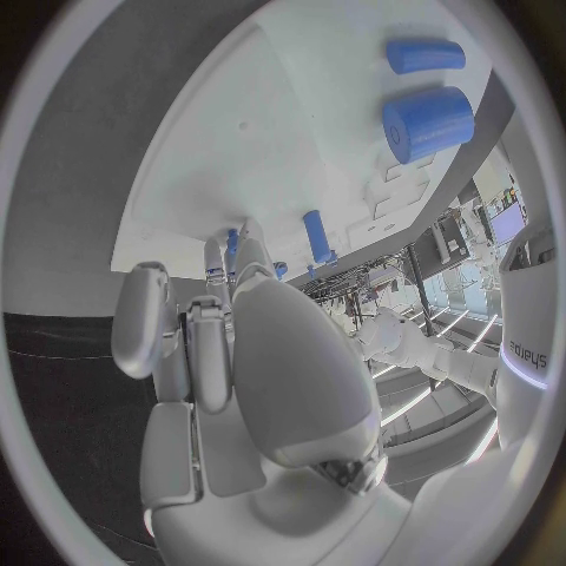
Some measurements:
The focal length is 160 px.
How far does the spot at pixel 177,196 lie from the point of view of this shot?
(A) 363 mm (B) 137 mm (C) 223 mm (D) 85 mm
D
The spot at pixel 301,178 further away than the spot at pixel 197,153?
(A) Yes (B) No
A
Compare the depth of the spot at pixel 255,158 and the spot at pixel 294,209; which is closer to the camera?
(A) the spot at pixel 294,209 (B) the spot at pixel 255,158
B
